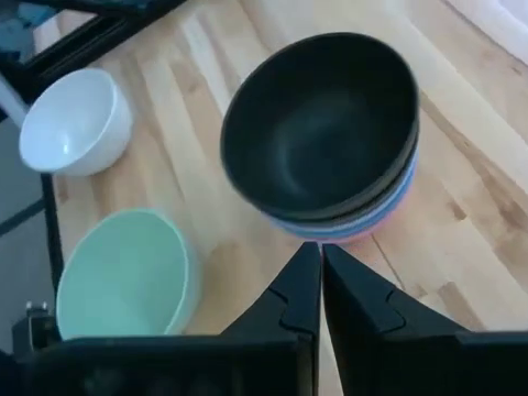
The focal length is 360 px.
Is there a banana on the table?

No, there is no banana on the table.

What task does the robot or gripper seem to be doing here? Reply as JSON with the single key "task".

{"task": "stacking bowls"}

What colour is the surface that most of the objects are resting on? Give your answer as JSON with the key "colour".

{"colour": "light brown"}

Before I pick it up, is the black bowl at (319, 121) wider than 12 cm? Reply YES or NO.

YES

